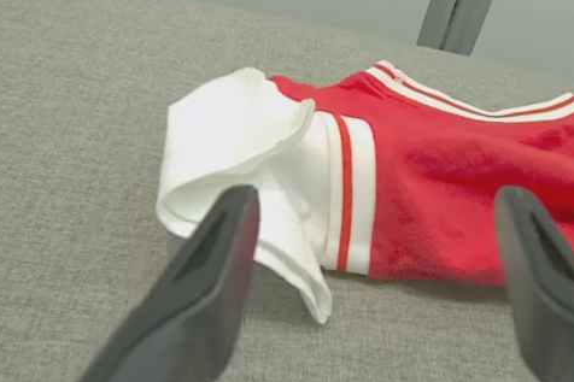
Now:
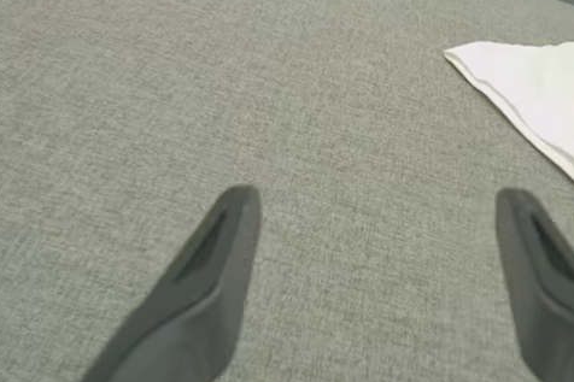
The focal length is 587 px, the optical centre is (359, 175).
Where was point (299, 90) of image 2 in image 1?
[118, 167]
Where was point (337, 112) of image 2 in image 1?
[156, 184]
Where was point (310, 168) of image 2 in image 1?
[125, 243]
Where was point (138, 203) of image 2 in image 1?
out of view
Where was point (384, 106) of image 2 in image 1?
hidden
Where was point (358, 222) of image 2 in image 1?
hidden
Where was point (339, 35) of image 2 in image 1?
[163, 106]
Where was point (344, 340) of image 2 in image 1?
out of view
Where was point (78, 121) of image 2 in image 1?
out of view
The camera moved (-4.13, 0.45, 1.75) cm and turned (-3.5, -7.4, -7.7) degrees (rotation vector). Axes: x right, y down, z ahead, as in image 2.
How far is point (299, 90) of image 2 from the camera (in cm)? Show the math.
Match in image 1: (118, 167)
Lens distortion: small
Corrected for the turn = (118, 167) rotated by (3.5, 7.4, 7.7) degrees = (207, 106)
Shift in x = 207 − 299 = -92 px
Pixels from centre = 207 − 359 = -152 px
Depth = (focal length × move right − pixels from centre × move ahead) ÷ shift = (587 × (-4.13) − (-152) × 1.75) ÷ (-92) = (-2424.31 − (-266)) ÷ (-92) = -2158.31 ÷ (-92) = 23.5 cm
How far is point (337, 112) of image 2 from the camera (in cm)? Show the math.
Match in image 1: (156, 184)
Lens distortion: small
Corrected for the turn = (156, 184) rotated by (3.5, 7.4, 7.7) degrees = (240, 127)
Shift in x = 240 − 337 = -97 px
Pixels from centre = 240 − 359 = -119 px
Depth = (focal length × move right − pixels from centre × move ahead) ÷ shift = (587 × (-4.13) − (-119) × 1.75) ÷ (-97) = (-2424.31 − (-208.25)) ÷ (-97) = -2216.06 ÷ (-97) = 22.8 cm
